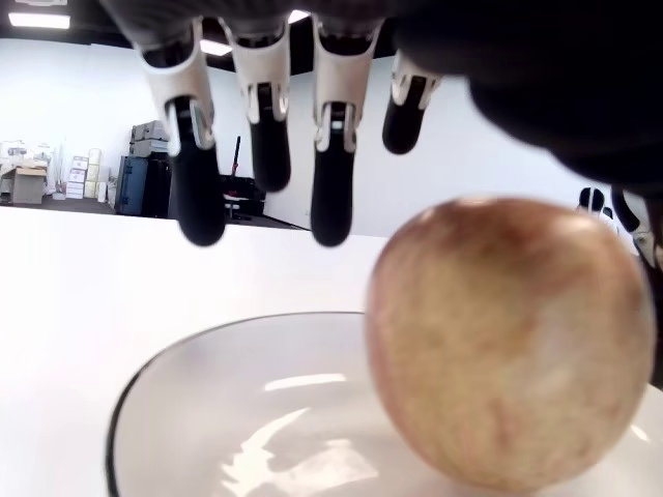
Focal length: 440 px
The depth offset of the point at (233, 200) relative to the point at (162, 171) is 1.31 meters.
The distance separating the point at (162, 171) and the point at (233, 200) is roughly 1.43 meters.
